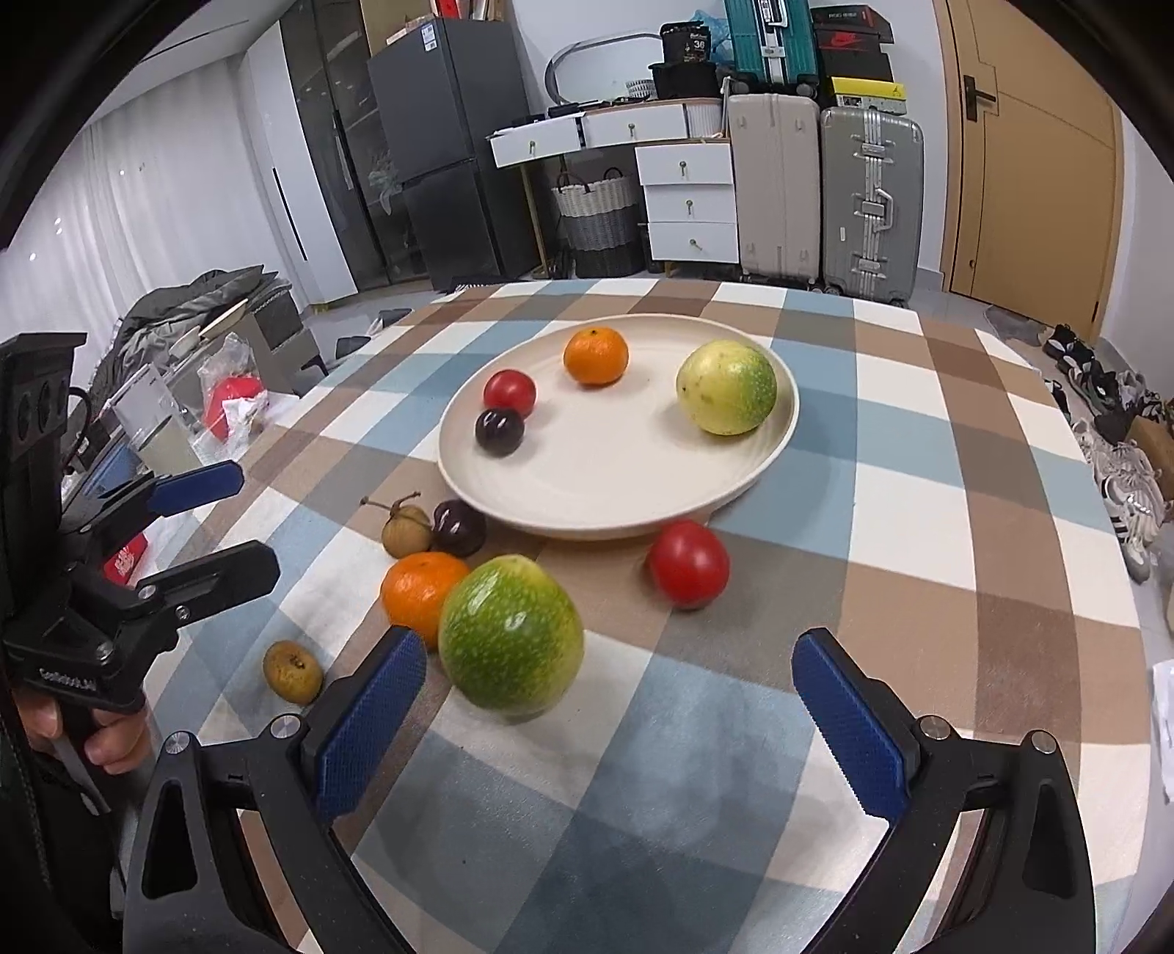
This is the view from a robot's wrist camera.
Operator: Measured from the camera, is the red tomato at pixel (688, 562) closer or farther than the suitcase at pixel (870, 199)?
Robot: closer
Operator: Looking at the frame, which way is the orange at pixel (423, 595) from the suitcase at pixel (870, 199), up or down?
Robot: down
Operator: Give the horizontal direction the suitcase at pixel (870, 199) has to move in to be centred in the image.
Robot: left
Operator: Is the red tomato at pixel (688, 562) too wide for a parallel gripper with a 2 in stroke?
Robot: nope
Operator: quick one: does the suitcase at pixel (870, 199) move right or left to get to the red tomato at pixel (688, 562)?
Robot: left
